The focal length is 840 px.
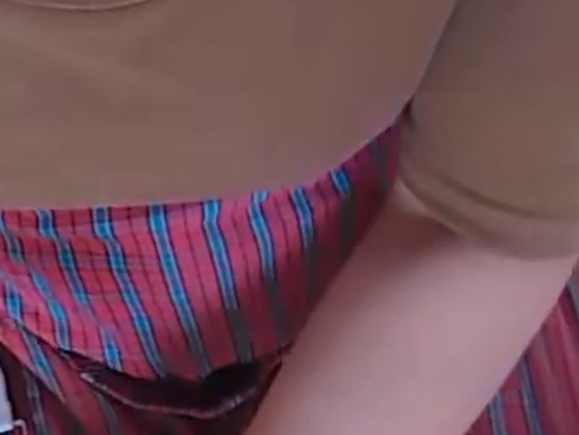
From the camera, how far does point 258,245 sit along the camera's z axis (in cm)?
41.4

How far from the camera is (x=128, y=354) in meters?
0.450

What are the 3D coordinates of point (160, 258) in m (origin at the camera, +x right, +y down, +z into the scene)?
(-0.061, 0.019, 0.395)

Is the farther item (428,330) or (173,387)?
(173,387)

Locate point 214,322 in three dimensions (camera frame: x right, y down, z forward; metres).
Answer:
(-0.039, 0.054, 0.435)

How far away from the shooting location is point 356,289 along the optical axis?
36.6 cm

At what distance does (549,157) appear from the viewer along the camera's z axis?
12.26 inches

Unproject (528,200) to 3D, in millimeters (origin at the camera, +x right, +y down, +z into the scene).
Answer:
(88, -6, 324)

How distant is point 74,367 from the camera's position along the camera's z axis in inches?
17.98

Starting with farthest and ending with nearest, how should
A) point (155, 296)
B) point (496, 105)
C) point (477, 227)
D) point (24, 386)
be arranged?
point (24, 386), point (155, 296), point (477, 227), point (496, 105)

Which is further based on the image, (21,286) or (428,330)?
(21,286)

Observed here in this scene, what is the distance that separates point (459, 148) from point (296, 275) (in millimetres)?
140

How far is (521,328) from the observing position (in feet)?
1.140

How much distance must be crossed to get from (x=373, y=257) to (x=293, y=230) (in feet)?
0.195

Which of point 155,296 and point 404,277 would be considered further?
point 155,296

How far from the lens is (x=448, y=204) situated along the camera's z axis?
0.342 metres

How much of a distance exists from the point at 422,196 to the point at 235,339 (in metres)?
0.148

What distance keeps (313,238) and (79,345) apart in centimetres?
14.0

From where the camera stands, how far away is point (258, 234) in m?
0.410

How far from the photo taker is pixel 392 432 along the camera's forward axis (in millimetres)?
338

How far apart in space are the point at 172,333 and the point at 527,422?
0.190 metres

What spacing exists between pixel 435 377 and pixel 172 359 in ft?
0.537

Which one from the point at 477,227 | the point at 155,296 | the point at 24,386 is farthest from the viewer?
the point at 24,386
